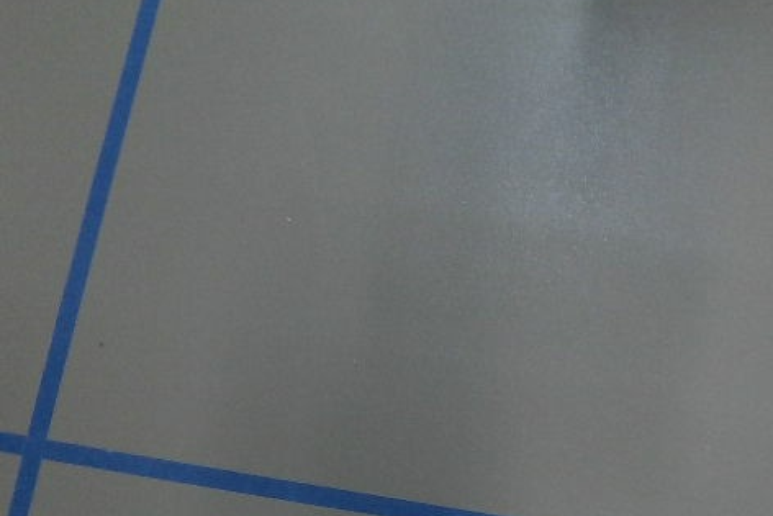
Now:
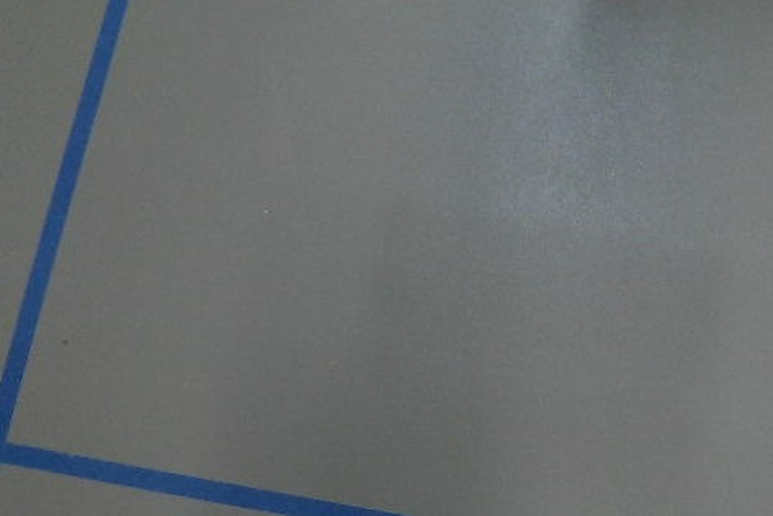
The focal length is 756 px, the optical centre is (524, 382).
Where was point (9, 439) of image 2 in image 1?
[49, 437]
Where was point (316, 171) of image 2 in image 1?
[335, 180]
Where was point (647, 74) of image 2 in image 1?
[646, 84]
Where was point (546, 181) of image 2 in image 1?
[551, 186]
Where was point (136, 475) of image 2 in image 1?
[169, 469]
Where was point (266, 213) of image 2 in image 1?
[288, 220]
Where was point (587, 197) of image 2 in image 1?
[590, 201]
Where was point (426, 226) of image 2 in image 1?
[439, 231]
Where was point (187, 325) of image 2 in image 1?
[215, 326]
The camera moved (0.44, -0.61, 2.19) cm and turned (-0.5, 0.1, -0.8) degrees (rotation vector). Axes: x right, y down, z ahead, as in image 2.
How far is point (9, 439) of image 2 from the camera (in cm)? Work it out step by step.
Same point in image 1: (49, 437)
Lens distortion: small
Without the rotation = (49, 437) rotated by (0.5, -0.1, 0.8) degrees = (47, 424)
Parallax in x = 47 - 9 = 38 px
Pixels from centre = 47 - 524 = -477 px
Depth = (focal length * move right - pixels from centre * move ahead) / parallax = (756 * 0.44 - (-477) * 2.19) / 38 = (332.64 - (-1044.63)) / 38 = 1377.27 / 38 = 36.2 cm
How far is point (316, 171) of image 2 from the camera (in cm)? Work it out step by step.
Same point in image 1: (335, 180)
Lens distortion: small
Without the rotation = (335, 180) rotated by (0.5, -0.1, 0.8) degrees = (336, 170)
Parallax in x = 336 - 316 = 20 px
Pixels from centre = 336 - 524 = -188 px
Depth = (focal length * move right - pixels from centre * move ahead) / parallax = (756 * 0.44 - (-188) * 2.19) / 20 = (332.64 - (-411.72)) / 20 = 744.36 / 20 = 37.2 cm
